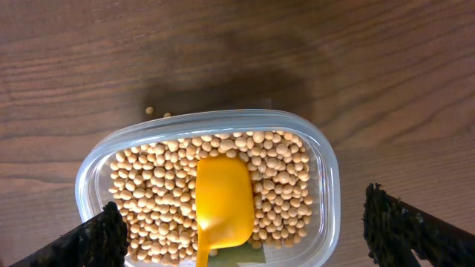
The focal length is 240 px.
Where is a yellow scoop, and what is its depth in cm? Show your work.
Position in the image: (225, 204)
Endpoints: (224, 157), (225, 247)
Span in the image = √((225 − 224)² + (247 − 157)²) = 90 px
Physical span ≈ 5.8 cm
Distance from the camera = focal length × physical span ÷ span in the image = 240 × 5.8 ÷ 90 = 15.5 cm
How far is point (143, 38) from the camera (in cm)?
19.1
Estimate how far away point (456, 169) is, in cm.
22.5
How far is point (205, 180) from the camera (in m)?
0.153
